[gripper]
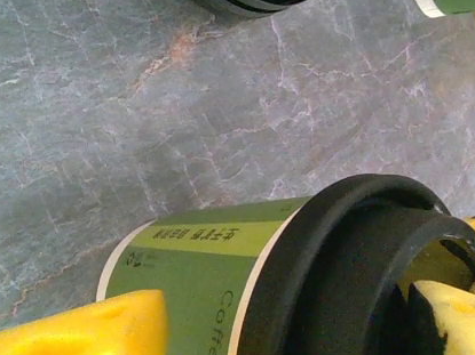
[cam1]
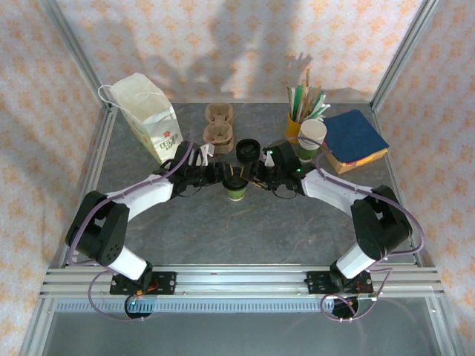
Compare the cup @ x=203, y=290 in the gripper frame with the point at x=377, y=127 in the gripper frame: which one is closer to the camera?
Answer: The cup @ x=203, y=290 in the gripper frame.
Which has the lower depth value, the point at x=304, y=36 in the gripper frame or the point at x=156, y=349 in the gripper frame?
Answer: The point at x=156, y=349 in the gripper frame.
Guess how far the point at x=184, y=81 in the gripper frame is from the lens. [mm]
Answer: 202 millimeters.
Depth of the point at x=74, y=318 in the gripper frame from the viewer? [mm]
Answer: 81 millimeters.
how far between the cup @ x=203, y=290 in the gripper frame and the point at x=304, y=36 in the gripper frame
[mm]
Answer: 184 millimeters.
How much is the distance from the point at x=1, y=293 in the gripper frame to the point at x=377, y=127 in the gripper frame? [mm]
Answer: 229 millimeters.
